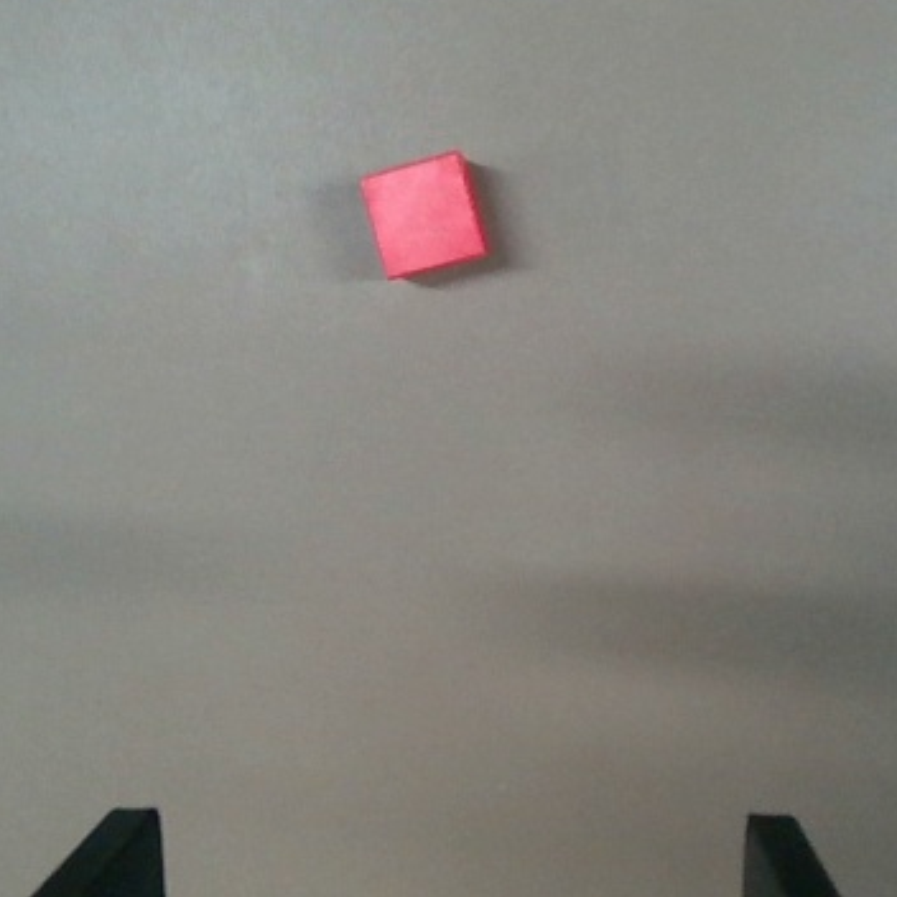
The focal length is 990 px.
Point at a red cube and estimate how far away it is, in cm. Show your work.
Position in the image: (421, 205)
Endpoints: (372, 230), (476, 202)
Size in pixels = √((476 − 372)² + (230 − 202)²) = 108 px
True size ≈ 3.2 cm
Depth = focal length × true size ÷ size in pixels = 990 × 3.2 ÷ 108 = 29.3 cm
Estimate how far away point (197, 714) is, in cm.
35.5
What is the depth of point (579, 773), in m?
0.354
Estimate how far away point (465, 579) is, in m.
0.338
